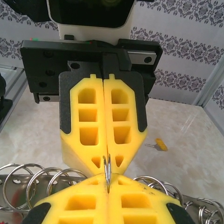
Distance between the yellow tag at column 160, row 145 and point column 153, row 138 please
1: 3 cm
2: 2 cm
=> 1
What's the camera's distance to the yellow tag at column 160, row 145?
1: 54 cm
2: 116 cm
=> 1
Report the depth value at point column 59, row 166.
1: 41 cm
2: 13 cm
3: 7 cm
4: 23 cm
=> 1
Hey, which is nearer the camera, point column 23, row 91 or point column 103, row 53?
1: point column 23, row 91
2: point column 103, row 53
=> 2
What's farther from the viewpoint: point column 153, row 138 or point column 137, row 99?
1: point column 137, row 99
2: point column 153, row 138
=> 2
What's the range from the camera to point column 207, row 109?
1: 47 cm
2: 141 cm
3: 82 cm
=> 3
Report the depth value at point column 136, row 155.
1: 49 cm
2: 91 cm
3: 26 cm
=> 1
